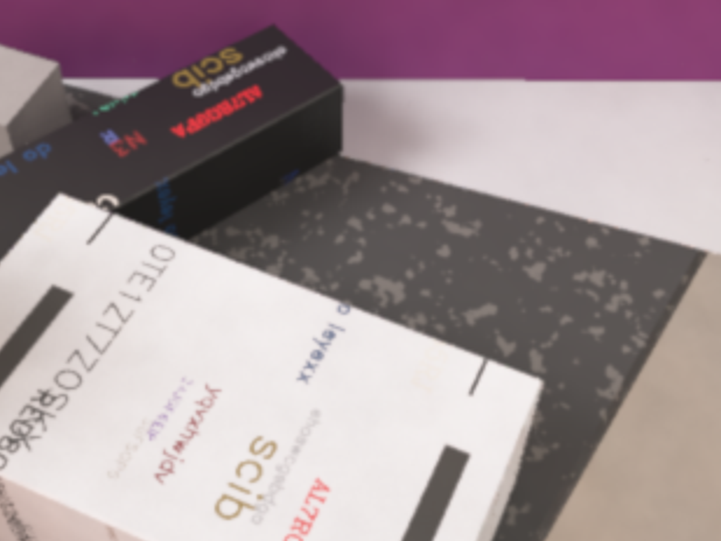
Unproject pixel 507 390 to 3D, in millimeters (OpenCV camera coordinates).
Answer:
(43, 35, 327)

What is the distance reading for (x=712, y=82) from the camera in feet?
1.651

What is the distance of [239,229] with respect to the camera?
0.444 metres

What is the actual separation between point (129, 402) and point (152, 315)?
0.029 meters

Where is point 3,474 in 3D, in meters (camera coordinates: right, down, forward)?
(-0.094, 0.054, 0.309)

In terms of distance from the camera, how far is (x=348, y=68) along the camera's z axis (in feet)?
1.610

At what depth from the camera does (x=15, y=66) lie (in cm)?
44.3

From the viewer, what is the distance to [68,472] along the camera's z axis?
0.309 metres

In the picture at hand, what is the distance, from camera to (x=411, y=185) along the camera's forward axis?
46.1 cm

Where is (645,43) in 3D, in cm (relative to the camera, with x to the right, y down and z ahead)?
(12.6, -10.0, 48.3)

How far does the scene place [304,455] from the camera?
313 millimetres

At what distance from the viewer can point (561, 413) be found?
398 millimetres

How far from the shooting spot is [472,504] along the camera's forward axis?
1.001ft
